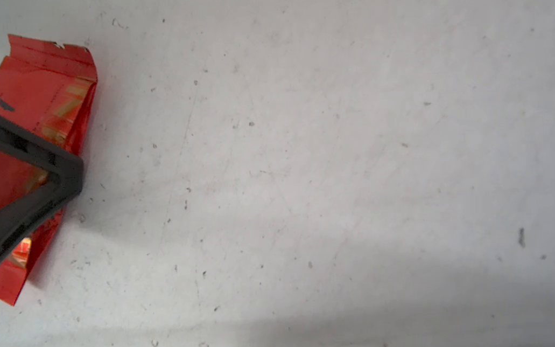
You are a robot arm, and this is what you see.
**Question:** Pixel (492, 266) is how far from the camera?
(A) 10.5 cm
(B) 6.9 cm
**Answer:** (A) 10.5 cm

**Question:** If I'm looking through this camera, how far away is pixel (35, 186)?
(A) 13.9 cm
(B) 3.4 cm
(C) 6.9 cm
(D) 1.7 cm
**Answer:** (A) 13.9 cm

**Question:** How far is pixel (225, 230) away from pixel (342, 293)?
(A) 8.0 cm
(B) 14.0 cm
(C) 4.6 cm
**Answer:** (C) 4.6 cm

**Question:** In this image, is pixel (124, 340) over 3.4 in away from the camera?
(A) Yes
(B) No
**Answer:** (A) Yes

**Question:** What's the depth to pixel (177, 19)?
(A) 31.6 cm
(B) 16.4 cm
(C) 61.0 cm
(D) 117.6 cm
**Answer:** (B) 16.4 cm

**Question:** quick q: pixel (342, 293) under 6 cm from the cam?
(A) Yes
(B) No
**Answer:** (B) No

